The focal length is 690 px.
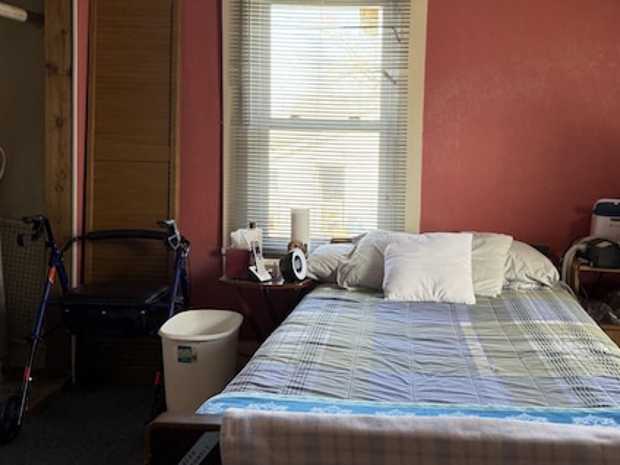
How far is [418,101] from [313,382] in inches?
76.9

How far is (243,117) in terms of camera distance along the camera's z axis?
3658 millimetres

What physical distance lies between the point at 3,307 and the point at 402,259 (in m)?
2.05

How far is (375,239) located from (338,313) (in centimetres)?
67

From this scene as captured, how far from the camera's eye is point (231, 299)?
380cm

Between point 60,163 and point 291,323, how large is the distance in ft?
5.56

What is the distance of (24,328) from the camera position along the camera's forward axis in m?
3.81

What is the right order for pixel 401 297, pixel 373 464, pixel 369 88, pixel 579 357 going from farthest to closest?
pixel 369 88 → pixel 401 297 → pixel 579 357 → pixel 373 464

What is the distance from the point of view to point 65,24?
3.52 meters

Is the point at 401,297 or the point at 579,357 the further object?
the point at 401,297

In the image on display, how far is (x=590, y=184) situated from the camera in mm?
3472

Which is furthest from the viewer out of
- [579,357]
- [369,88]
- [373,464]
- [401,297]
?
[369,88]

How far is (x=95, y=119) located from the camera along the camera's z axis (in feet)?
12.1

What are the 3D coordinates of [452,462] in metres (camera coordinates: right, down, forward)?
(0.26, 0.42, 1.26)

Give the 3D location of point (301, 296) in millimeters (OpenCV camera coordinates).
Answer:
(-38, 324, 3553)

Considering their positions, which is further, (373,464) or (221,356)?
(221,356)

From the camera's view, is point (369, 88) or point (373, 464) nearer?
point (373, 464)

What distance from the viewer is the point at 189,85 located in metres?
3.69

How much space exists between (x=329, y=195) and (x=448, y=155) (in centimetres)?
65

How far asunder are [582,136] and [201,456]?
2786 millimetres

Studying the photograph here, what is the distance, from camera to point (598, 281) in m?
3.55

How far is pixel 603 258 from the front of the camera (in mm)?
3141

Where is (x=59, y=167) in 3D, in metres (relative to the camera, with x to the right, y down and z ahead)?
(-1.26, -0.33, 3.60)
